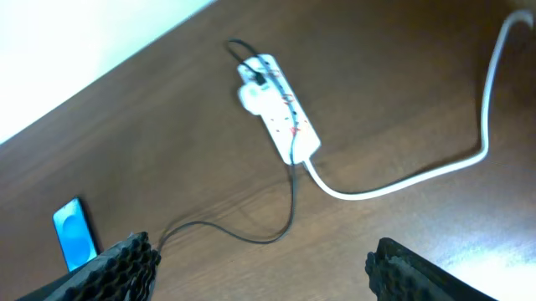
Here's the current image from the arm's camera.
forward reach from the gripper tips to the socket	14 in
